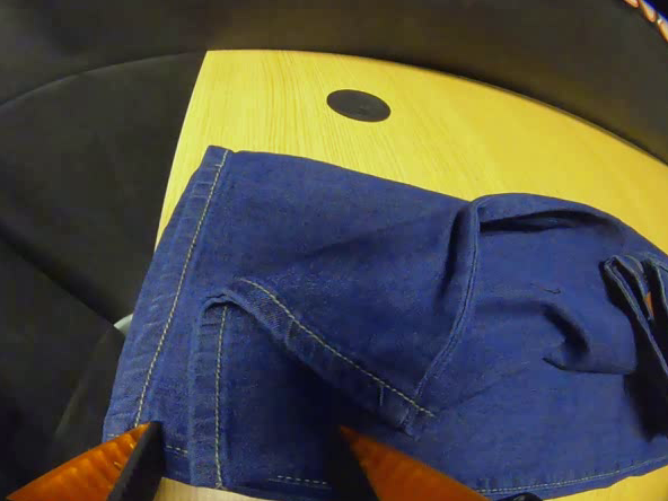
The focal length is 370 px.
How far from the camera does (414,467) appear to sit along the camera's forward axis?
10.2 centimetres

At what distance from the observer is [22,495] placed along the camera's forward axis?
0.047 m

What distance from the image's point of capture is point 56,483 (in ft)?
0.195

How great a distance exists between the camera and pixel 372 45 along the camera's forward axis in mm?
376

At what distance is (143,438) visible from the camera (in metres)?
0.104
